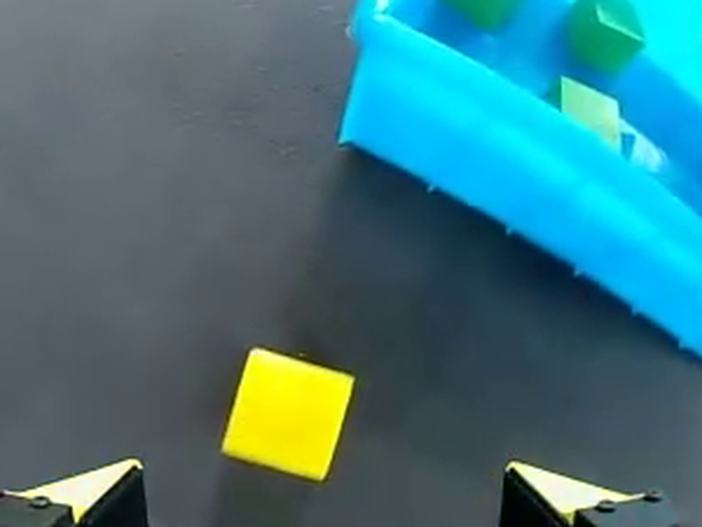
(1) Tell me the distance from the viewpoint to the dark table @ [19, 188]. Give it in meters. Reply in plain English.
Solution: The dark table has a depth from the camera of 0.167 m.
(2) What's the minimum gripper opening that fits around the yellow cube? Give it in meters. Reply in plain English.
Solution: The estimated width of the yellow cube is 0.030 m.
(3) Now find how far the blue bin @ [534, 176] is from the yellow cube @ [288, 413]. Give it in meters. Reply in plain English.
Solution: distance from the yellow cube to the blue bin is roughly 0.103 m
